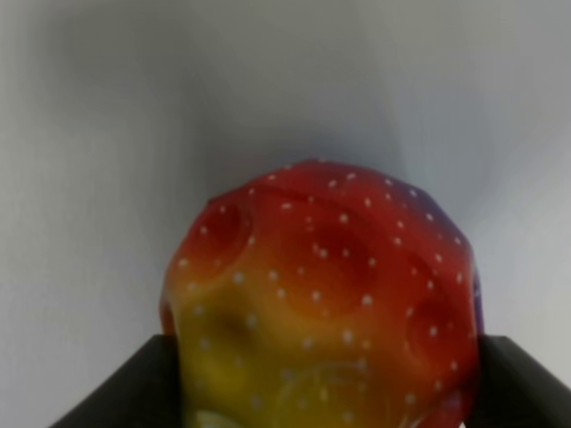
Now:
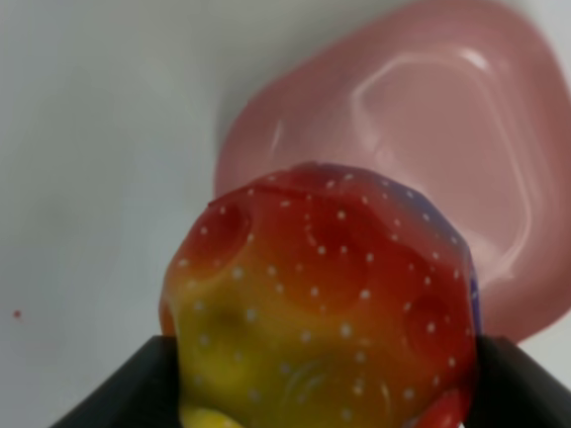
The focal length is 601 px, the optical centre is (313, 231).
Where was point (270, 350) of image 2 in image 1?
moved
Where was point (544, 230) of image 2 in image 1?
out of view
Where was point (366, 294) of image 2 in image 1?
moved
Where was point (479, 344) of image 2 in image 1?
on the gripper
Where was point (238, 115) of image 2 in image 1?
out of view
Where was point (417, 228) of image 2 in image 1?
moved
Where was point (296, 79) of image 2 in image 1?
out of view
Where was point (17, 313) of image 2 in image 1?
out of view
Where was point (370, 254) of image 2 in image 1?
moved
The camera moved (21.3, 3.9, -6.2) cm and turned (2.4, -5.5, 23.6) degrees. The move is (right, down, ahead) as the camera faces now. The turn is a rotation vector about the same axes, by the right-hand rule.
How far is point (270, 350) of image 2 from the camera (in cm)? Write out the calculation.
In image 1: it moved, so can't triangulate
Depth: about 10.0 cm
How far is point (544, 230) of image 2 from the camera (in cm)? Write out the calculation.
In image 1: out of view, so can't triangulate
Depth: about 24.5 cm
